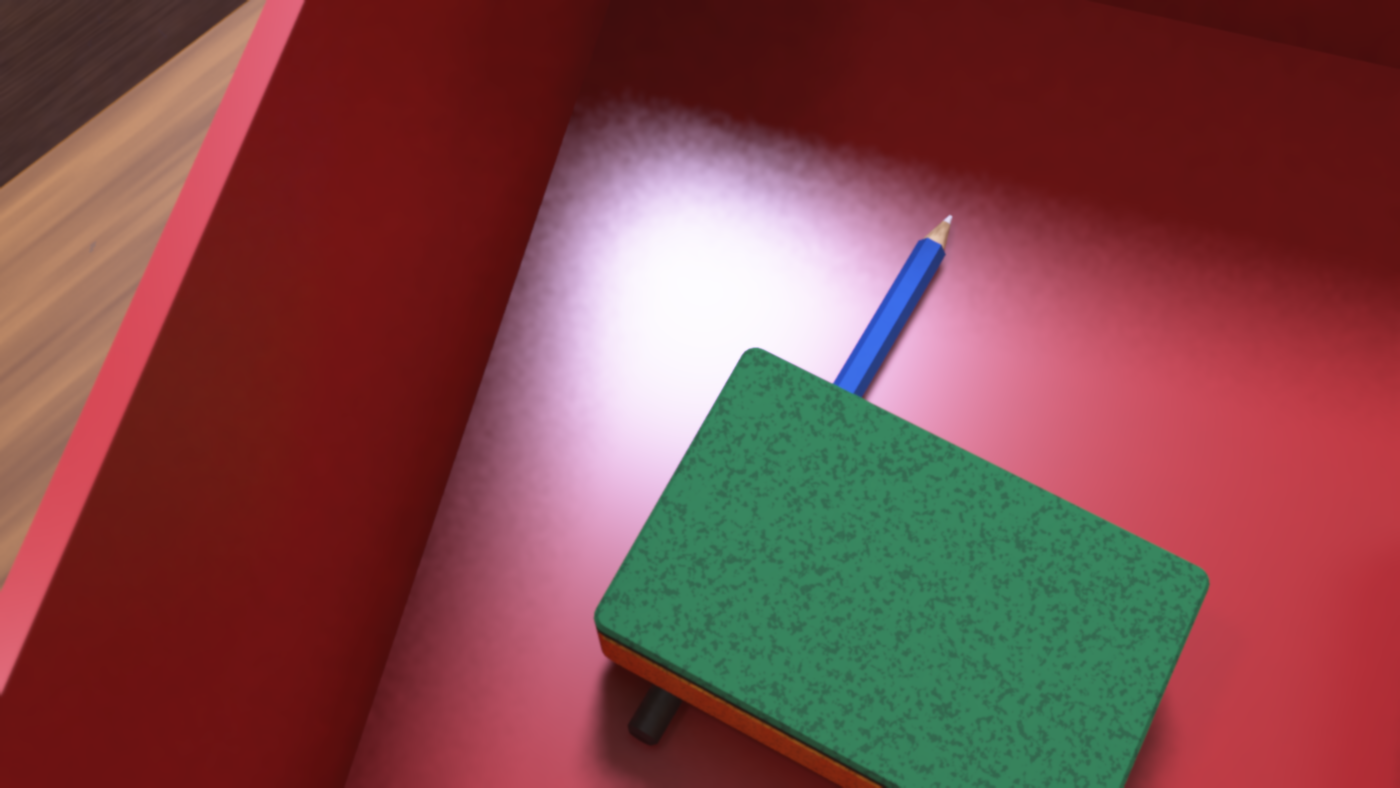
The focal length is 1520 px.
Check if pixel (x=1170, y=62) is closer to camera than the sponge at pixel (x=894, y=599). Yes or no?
No.

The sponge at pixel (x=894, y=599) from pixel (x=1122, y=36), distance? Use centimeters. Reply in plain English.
The direct distance between the sponge at pixel (x=894, y=599) and pixel (x=1122, y=36) works out to 18.6 centimeters.

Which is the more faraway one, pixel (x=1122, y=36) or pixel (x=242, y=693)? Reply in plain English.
Ranking pixel (x=1122, y=36) and pixel (x=242, y=693) by depth, the farther comes out as pixel (x=1122, y=36).

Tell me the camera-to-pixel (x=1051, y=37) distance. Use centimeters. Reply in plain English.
Measured from the camera, pixel (x=1051, y=37) is 40.3 centimeters away.

